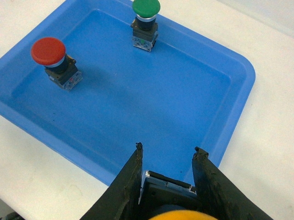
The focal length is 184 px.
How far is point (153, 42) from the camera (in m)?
0.291
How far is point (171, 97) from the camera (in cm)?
28.1
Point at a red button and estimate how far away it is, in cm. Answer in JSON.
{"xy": [48, 51], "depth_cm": 21.1}
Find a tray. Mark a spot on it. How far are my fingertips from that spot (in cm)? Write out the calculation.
Where the fingertips would meet: at (166, 155), depth ≈ 10.1 cm
Tray: at (239, 74), depth ≈ 28.3 cm
Forward = object depth − fingertip depth = 28.3 − 10.1 = 18.2 cm
Right of the fingertips ≈ 13.0 cm
Down from the fingertips ≈ -8.5 cm
Straight-line distance = √(forward² + right² + down²) = √(18.2² + 13.0² + (-8.5)²) = 23.9 cm
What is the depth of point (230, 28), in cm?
34.4
